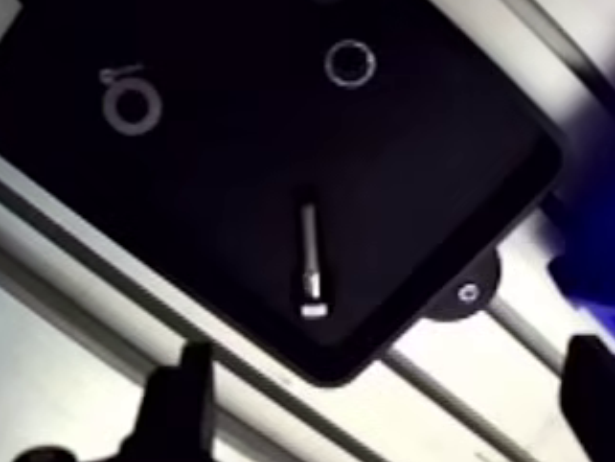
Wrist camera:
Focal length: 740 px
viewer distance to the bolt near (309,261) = 11.7in
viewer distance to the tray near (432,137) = 11.3in
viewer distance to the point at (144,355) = 13.1in
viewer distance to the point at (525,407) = 13.5in
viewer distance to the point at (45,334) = 12.3in
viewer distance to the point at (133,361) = 12.9in
